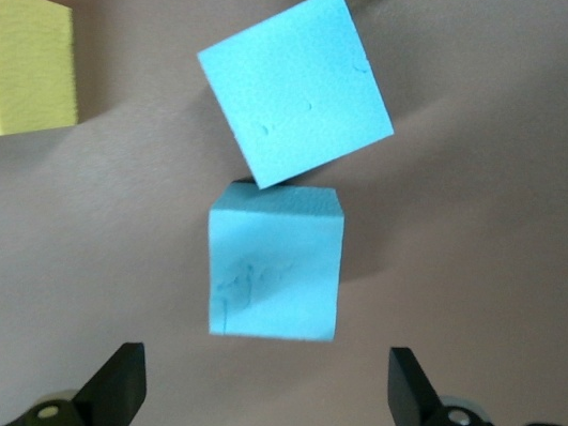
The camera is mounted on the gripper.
Who is nearer to the camera, pixel (168, 425) or pixel (117, 34)?
[A] pixel (168, 425)
[B] pixel (117, 34)
Answer: B
Camera-to-pixel (188, 310) range?
[A] 0.785 m
[B] 0.150 m
[C] 0.452 m
[D] 0.260 m
Answer: D
Give me the depth of pixel (551, 358).
[A] 0.256 m
[B] 0.107 m
[C] 0.396 m
[D] 0.165 m
Answer: A
